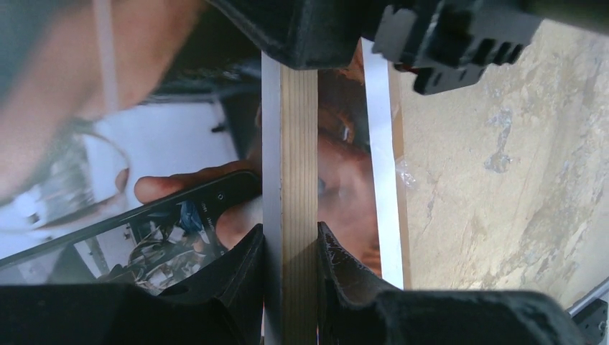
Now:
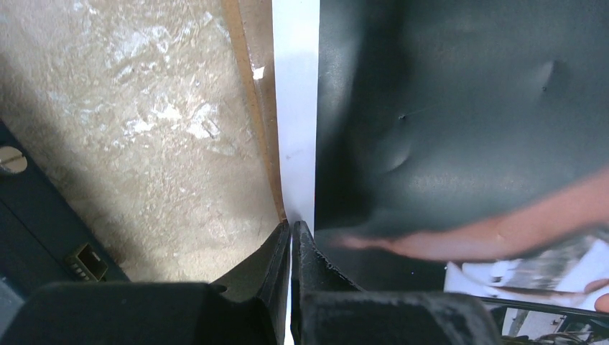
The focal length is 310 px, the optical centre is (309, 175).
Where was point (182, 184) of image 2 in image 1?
out of view
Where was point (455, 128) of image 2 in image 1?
out of view
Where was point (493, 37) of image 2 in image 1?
out of view
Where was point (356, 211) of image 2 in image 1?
out of view
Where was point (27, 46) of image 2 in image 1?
out of view
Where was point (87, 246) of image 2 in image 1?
out of view
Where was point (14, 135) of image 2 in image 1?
out of view
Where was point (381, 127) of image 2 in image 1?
out of view
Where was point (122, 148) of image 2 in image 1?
out of view
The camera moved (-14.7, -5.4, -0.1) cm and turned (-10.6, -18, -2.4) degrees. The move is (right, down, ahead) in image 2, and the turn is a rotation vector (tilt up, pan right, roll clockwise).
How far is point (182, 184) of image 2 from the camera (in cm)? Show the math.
Match in image 1: out of view, so can't triangulate
Depth by eye: about 13.8 cm
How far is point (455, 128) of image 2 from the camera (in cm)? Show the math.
Match in image 1: out of view, so can't triangulate
Depth by eye: about 12.7 cm
